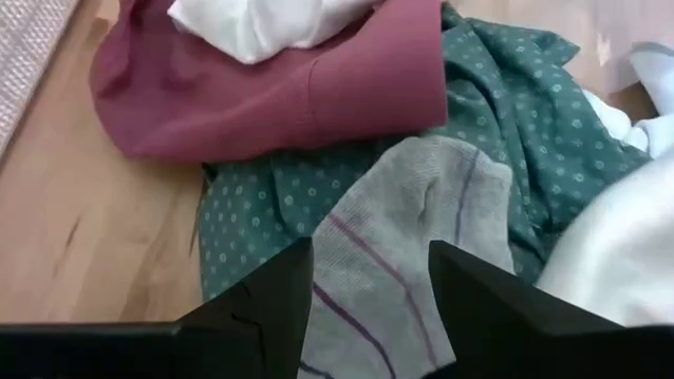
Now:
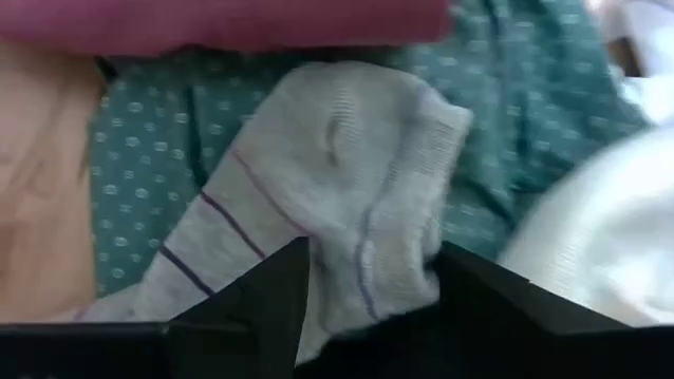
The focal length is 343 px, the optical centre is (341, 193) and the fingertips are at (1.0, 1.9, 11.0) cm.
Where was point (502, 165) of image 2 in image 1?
[523, 209]
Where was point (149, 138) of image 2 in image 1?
[244, 215]
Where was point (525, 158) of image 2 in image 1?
[544, 201]
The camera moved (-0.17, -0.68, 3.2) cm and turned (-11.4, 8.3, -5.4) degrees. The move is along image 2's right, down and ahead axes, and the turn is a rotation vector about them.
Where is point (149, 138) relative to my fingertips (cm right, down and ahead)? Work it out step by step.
Same point in image 1: (244, 215)
Lens distortion: small
Without the rotation = (244, 215) rotated by (11.4, -8.3, 5.4) degrees = (188, 133)
Shift in x = 188 − 149 = 39 px
Pixels from centre = 188 − 341 = -153 px
Depth = (focal length × move right − pixels from centre × move ahead) ÷ shift = (343 × (-0.17) − (-153) × 3.2) ÷ 39 = (-58.31 − (-489.6)) ÷ 39 = 431.29 ÷ 39 = 11.1 cm
Right of the camera = (x − centre x) × depth ÷ focal length = (149 − 341) × 11.1 ÷ 343 = -6.2 cm
Down from the camera = (y − centre y) × depth ÷ focal length = (138 − 193) × 11.1 ÷ 343 = -1.8 cm
Offset = (right, down, depth) − fingertips = (-6.2, -1.8, 11.1) − (1.0, 1.9, 11.0) = (-7.2, -3.7, 0.1) cm
Would closing now pinch that exact spot? no
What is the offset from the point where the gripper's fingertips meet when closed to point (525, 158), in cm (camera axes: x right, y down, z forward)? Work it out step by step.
Same point in image 1: (544, 201)
Lens distortion: small
Without the rotation = (544, 201) rotated by (11.4, -8.3, 5.4) degrees = (485, 150)
Shift in x = 485 − 525 = -40 px
Pixels from centre = 485 − 341 = 144 px
Depth = (focal length × move right − pixels from centre × move ahead) ÷ shift = (343 × (-0.17) − 144 × 3.2) ÷ (-40) = (-58.31 − 460.8) ÷ (-40) = -519.11 ÷ (-40) = 13.0 cm
Right of the camera = (x − centre x) × depth ÷ focal length = (525 − 341) × 13.0 ÷ 343 = 7.0 cm
Down from the camera = (y − centre y) × depth ÷ focal length = (158 − 193) × 13.0 ÷ 343 = -1.3 cm
Offset = (right, down, depth) − fingertips = (7.0, -1.3, 13.0) − (1.0, 1.9, 11.0) = (6.0, -3.2, 2.0) cm
Would closing now pinch that exact spot? no
